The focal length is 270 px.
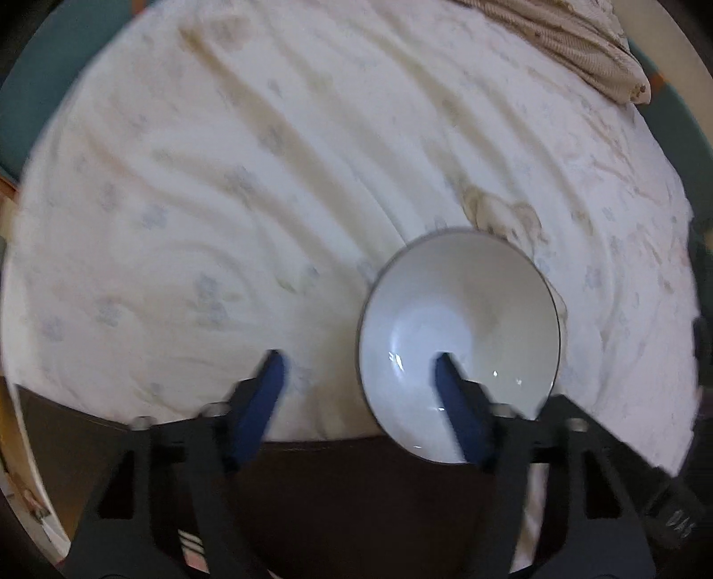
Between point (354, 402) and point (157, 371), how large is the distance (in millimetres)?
128

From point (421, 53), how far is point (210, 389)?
0.350m

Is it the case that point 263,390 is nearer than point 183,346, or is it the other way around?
point 263,390

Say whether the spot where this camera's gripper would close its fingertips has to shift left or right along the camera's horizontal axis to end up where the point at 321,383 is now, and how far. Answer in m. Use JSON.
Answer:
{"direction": "left", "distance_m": 0.021}

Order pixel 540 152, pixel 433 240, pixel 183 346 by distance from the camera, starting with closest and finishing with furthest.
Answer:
pixel 433 240 < pixel 183 346 < pixel 540 152

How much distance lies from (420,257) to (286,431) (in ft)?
0.399

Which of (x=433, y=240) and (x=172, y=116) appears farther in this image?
(x=172, y=116)

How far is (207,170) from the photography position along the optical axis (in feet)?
0.529

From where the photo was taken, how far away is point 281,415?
142 millimetres

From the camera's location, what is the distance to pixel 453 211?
18.0 centimetres

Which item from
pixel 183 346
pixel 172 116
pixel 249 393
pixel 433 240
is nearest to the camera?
pixel 249 393

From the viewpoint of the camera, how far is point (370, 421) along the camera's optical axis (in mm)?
148

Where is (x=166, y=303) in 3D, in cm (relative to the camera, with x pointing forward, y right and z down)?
(14.4, -12.3, 1.1)

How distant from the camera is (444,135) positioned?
18.8cm

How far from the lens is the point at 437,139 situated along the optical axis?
0.187m

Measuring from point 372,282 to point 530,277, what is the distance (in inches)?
3.64

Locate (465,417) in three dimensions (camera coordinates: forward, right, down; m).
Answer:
(0.081, 0.037, 0.045)

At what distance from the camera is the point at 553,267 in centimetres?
17.3

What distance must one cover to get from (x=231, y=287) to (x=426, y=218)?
0.132 m

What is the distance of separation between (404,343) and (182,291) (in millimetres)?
143

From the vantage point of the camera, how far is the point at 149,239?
148 mm

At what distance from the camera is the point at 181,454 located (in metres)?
0.057

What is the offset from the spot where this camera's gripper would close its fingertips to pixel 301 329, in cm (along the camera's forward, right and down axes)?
(2.3, -3.2, -1.0)

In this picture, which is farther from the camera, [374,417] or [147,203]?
[147,203]

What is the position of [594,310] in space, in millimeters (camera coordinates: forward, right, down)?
(172, 205, 21)

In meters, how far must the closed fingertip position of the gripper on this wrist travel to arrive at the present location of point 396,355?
0.037

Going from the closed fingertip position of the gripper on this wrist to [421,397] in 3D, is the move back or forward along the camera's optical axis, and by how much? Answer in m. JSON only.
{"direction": "forward", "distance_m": 0.023}
